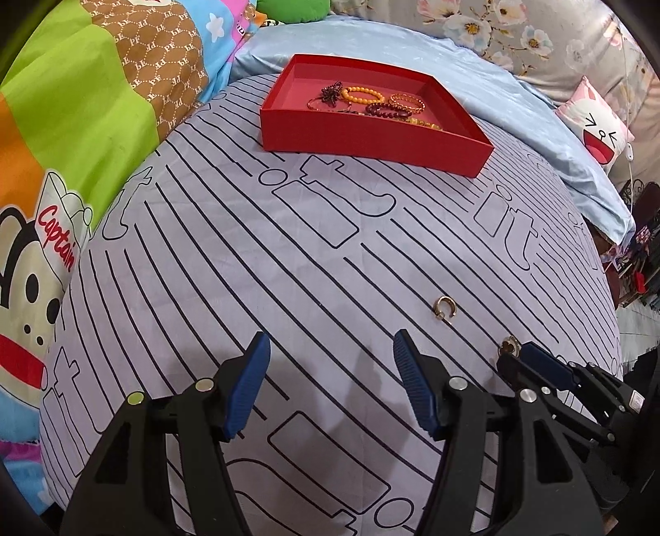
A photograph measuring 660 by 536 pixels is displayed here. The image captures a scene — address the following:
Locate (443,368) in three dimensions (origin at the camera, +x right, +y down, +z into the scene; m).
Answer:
(0.043, 0.038, 0.084)

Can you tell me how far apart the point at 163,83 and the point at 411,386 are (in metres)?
0.388

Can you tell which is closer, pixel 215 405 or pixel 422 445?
pixel 215 405

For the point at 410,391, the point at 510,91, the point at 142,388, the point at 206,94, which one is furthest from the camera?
the point at 510,91

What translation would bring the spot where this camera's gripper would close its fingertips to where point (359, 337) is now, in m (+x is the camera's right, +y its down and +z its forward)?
(0.019, 0.008, 0.024)

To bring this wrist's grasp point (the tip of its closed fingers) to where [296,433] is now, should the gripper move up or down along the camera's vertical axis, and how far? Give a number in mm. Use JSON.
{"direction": "down", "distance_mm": 60}

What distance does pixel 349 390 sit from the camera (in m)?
0.138

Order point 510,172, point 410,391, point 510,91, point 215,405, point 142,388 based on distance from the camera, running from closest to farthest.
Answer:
point 215,405 < point 410,391 < point 142,388 < point 510,172 < point 510,91

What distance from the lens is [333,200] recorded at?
0.204 meters

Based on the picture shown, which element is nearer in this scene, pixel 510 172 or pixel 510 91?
pixel 510 172

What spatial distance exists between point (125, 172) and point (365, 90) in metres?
0.357

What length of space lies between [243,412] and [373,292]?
0.386 ft

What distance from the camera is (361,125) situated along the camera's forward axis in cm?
20.3

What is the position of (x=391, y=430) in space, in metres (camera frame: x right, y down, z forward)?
(0.037, 0.097, 0.126)

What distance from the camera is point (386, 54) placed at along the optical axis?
0.403m

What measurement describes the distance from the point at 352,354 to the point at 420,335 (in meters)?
0.048

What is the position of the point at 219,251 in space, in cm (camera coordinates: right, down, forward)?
(-8.0, -1.2, 17.2)

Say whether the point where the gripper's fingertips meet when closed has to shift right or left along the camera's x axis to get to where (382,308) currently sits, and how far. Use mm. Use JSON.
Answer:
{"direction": "right", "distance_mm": 36}

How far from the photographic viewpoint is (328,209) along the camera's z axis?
19.9cm

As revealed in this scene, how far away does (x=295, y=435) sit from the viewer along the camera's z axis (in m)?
0.121

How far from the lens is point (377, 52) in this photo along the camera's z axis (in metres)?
0.404

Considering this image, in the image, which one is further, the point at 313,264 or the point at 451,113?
the point at 451,113

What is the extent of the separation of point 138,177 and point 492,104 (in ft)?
1.983

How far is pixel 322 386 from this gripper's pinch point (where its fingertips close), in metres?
0.035

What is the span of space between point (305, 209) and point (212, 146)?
139 mm

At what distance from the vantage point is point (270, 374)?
5.43 inches

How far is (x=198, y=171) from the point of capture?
8.26 inches
